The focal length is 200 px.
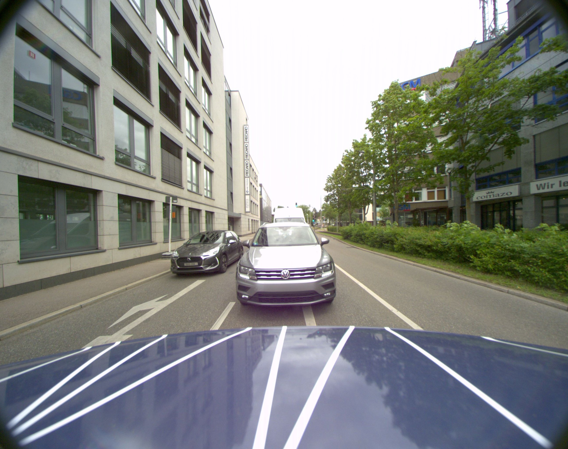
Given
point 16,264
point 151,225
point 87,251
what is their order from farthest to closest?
point 151,225 > point 87,251 > point 16,264

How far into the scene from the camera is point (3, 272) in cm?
432

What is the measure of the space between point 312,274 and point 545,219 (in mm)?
21937

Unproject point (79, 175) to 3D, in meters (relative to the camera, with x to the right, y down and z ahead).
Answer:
(-6.10, -1.53, 5.93)

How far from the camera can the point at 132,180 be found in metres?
8.05

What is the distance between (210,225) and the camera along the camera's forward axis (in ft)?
56.9

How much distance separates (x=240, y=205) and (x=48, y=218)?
2301cm

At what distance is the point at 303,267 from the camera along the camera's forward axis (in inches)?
138

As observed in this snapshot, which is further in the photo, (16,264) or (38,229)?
(38,229)

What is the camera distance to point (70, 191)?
5.84 metres

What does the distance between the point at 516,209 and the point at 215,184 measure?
80.1 feet

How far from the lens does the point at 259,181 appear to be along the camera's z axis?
1928 inches

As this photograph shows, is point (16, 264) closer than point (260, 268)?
No

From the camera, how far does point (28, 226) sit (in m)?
4.93

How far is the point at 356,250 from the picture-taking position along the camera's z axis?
13.7 meters

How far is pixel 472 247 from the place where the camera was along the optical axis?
5.85 m

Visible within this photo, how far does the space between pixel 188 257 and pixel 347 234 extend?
48.7 ft

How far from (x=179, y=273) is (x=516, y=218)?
23.6 metres

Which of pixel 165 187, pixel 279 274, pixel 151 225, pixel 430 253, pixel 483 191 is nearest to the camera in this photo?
pixel 279 274

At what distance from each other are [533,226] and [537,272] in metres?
12.8

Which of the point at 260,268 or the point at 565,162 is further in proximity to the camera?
the point at 565,162

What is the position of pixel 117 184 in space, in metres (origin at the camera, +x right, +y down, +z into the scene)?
(-6.13, -1.53, 7.31)

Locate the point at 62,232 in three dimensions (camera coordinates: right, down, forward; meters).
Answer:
(-6.31, 0.18, 5.65)
